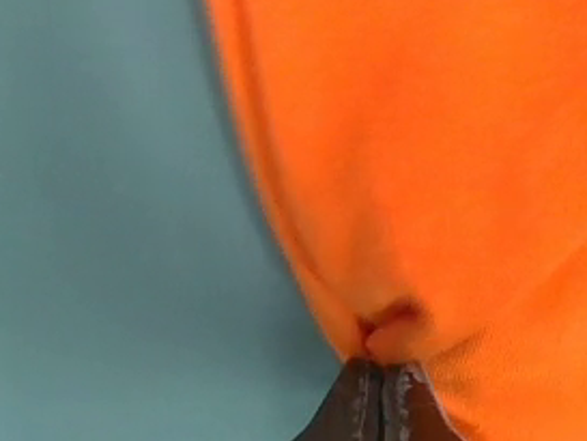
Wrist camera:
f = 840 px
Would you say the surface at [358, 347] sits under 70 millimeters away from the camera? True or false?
false
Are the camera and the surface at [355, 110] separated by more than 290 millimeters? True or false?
false
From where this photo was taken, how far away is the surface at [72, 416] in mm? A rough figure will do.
142 millimeters
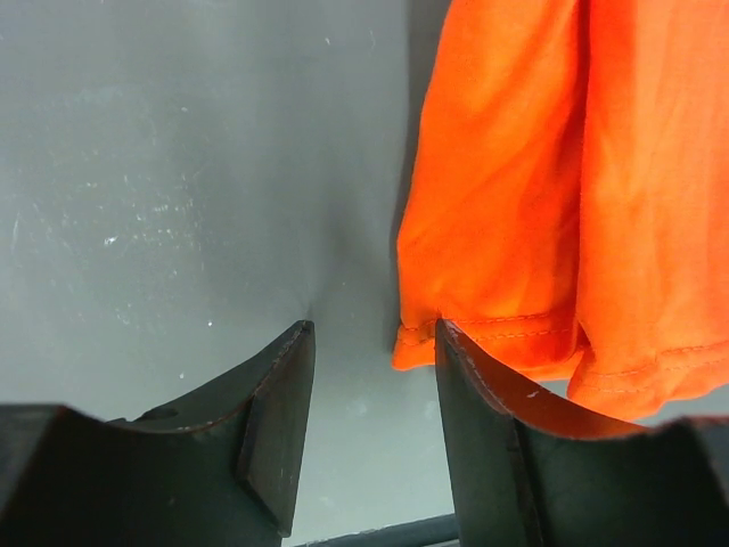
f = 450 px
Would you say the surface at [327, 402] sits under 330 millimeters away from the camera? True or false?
true
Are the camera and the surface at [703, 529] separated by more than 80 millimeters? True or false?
false
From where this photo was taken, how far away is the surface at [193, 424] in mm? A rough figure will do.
65 millimeters
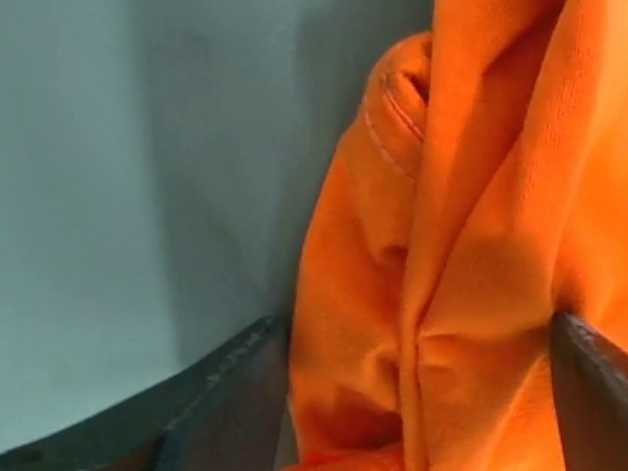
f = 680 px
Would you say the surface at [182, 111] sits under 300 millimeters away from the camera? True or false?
true
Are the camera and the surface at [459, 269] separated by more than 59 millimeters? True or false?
true
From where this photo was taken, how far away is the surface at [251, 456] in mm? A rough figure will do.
121 millimeters
